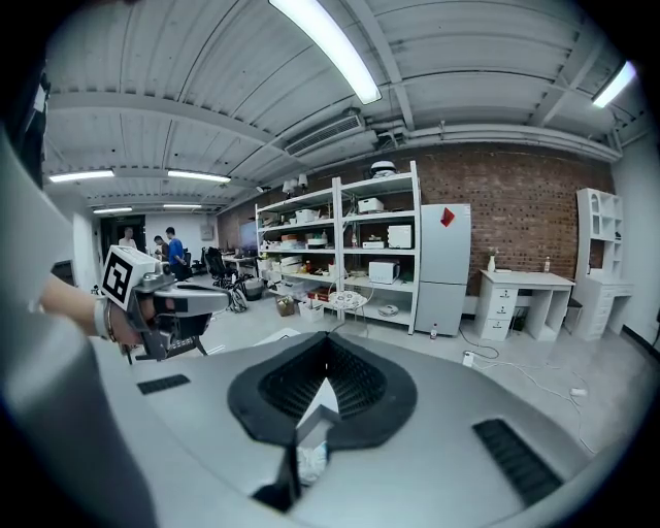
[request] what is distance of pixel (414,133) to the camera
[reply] The z-distance from the camera to pixel (414,133) is 58.9in.
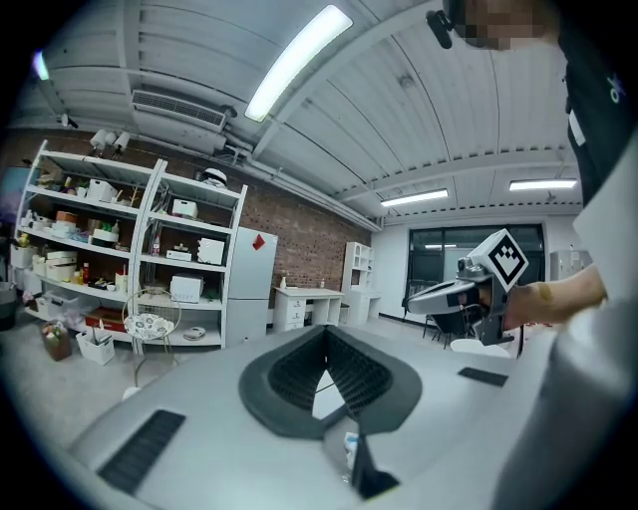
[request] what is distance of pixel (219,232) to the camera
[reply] The z-distance from the camera to pixel (219,232) is 59.3in.
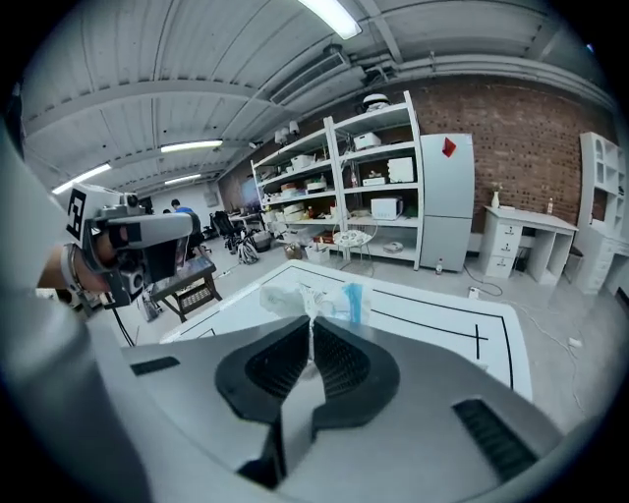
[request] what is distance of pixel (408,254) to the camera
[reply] The z-distance from the camera to pixel (408,254) is 65.8in.
